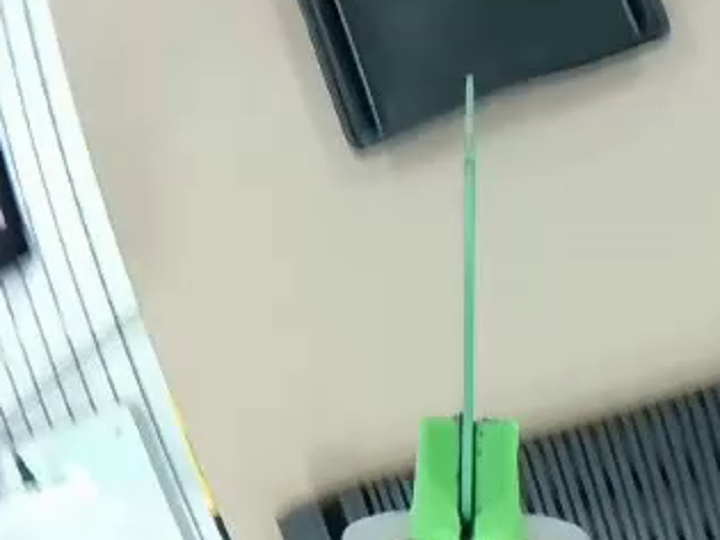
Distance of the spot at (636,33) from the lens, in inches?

17.0 in

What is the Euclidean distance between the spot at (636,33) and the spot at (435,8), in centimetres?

12.0 cm

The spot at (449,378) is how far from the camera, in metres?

0.488 m

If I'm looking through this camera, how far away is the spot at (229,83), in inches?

20.4 in

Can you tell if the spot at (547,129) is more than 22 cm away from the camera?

Yes

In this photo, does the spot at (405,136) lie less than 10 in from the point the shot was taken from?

No

